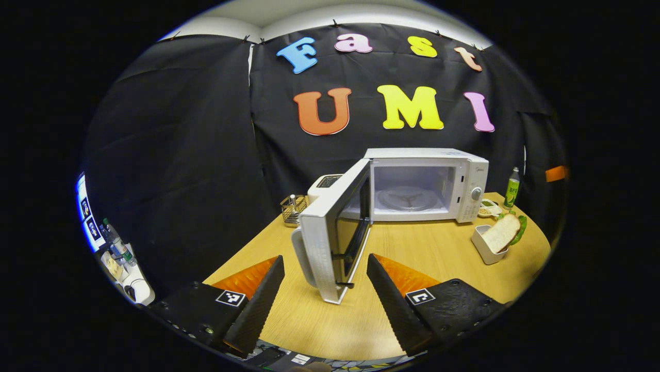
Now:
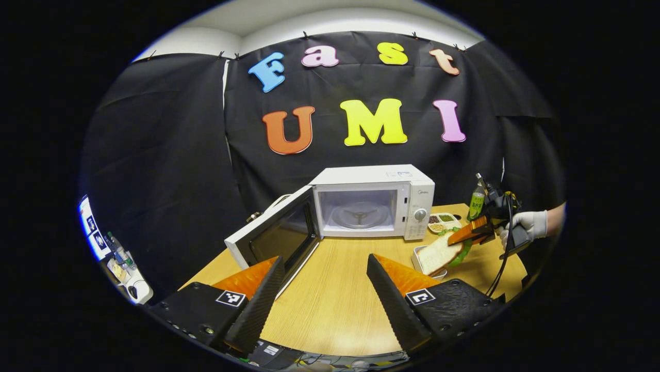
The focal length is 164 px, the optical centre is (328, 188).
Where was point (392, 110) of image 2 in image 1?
[428, 97]
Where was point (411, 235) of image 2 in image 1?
[465, 217]
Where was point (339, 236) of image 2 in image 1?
[389, 220]
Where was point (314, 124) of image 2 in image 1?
[350, 105]
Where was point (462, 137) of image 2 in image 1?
[491, 128]
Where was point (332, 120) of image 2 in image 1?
[369, 102]
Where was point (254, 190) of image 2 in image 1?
[280, 174]
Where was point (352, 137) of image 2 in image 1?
[391, 120]
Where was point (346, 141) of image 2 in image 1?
[385, 124]
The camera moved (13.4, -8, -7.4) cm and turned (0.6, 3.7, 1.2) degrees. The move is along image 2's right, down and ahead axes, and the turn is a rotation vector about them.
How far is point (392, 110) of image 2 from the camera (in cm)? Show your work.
Match in image 1: (428, 97)
Lens distortion: too large to triangulate
Estimated depth: about 74.9 cm
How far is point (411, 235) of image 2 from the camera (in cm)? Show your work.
Match in image 1: (465, 217)
Lens distortion: too large to triangulate
Estimated depth: about 50.3 cm
